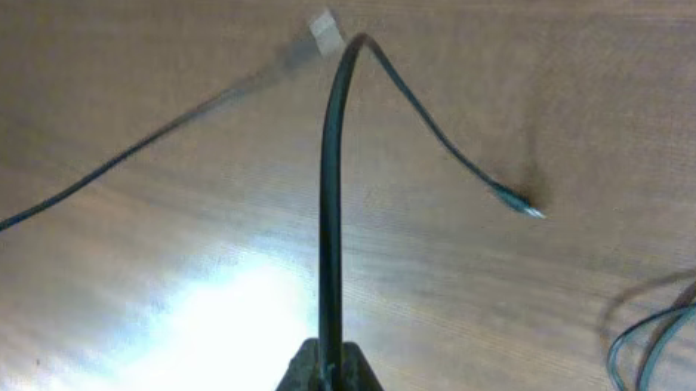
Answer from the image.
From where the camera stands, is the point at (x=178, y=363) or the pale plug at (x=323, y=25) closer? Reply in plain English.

For the point at (x=178, y=363) versus the pale plug at (x=323, y=25), closer to the camera is the pale plug at (x=323, y=25).

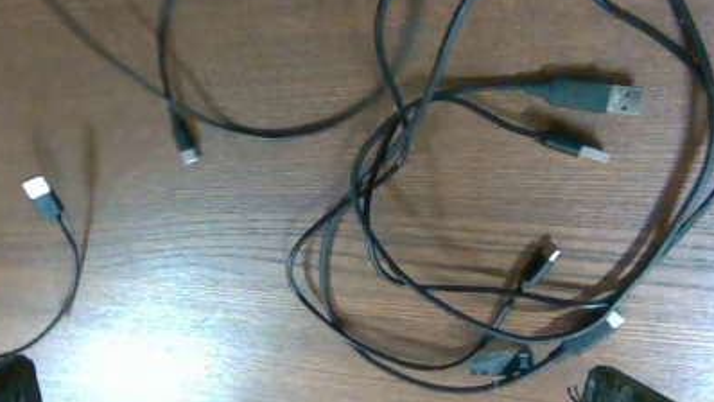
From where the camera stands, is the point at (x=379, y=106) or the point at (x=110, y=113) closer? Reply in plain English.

For the point at (x=379, y=106) versus the point at (x=110, y=113), closer to the camera is the point at (x=379, y=106).

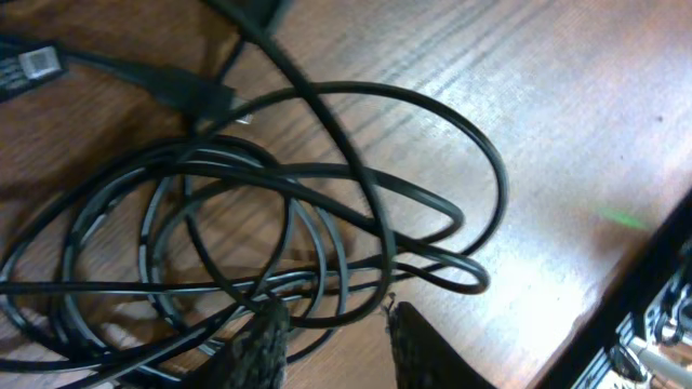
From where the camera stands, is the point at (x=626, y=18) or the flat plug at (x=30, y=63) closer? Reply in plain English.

For the point at (x=626, y=18) versus the flat plug at (x=30, y=63), closer to the camera is the flat plug at (x=30, y=63).

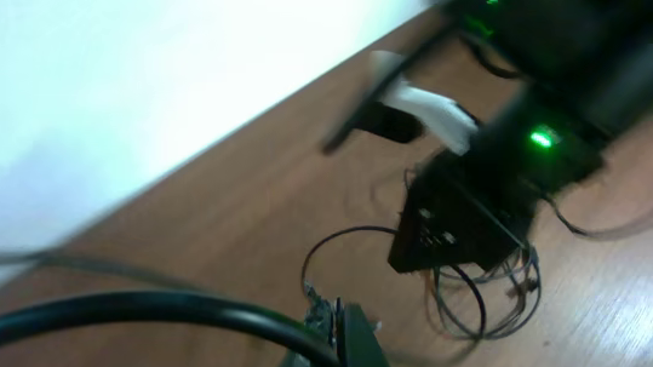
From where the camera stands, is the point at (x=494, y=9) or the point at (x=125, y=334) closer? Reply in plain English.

For the point at (x=494, y=9) versus the point at (x=125, y=334), closer to the camera is the point at (x=494, y=9).

